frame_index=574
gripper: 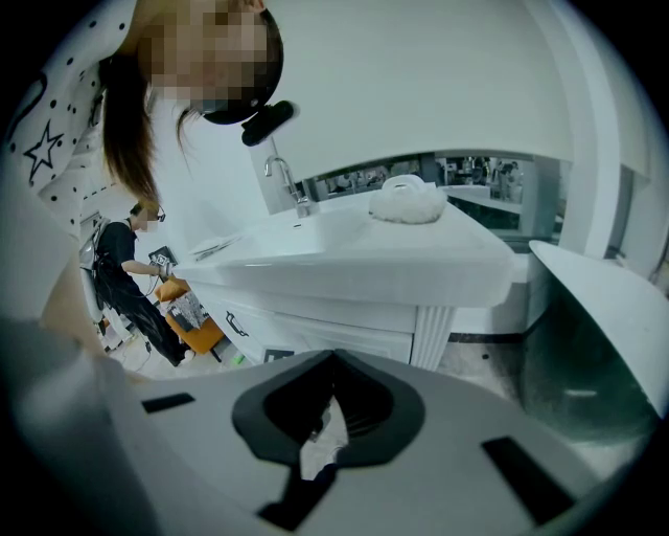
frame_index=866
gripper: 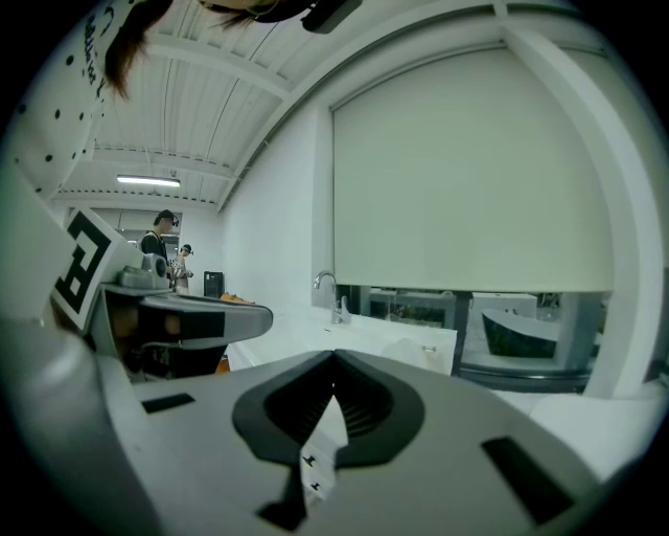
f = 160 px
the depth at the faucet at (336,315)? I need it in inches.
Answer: approximately 28.7 in
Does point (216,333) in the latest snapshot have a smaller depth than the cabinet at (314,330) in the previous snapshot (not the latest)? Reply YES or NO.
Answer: YES
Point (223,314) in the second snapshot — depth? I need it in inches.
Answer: approximately 3.9 in
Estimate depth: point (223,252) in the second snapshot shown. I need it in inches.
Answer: approximately 117.6 in
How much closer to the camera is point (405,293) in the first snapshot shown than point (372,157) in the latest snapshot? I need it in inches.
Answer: 28.4 in
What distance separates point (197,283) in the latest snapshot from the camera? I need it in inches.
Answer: approximately 117.9 in
